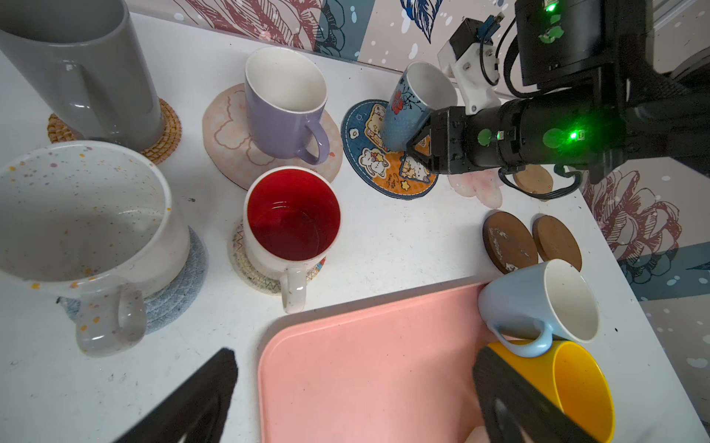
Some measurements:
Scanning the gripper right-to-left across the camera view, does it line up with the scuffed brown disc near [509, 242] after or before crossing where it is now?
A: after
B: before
B: before
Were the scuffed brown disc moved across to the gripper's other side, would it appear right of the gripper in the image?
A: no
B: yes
A: no
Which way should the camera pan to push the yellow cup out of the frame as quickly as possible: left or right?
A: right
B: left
B: left
